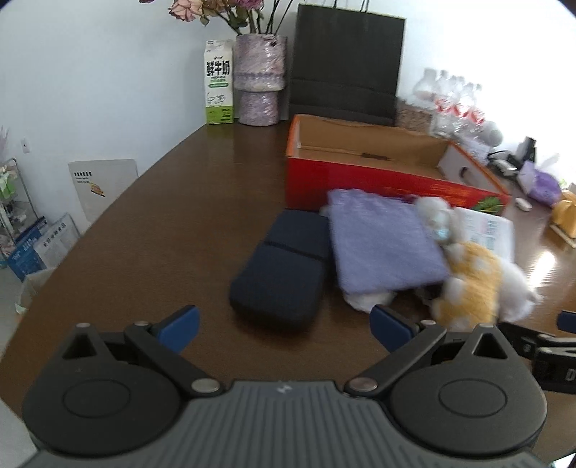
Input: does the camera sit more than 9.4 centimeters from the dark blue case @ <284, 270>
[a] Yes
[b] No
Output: a
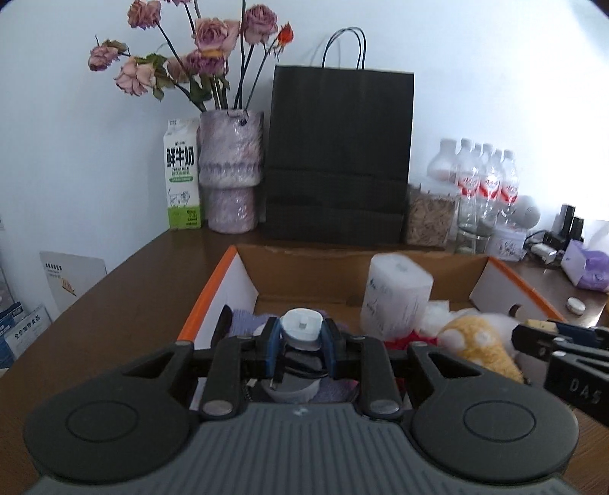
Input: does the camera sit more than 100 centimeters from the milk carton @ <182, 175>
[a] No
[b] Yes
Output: a
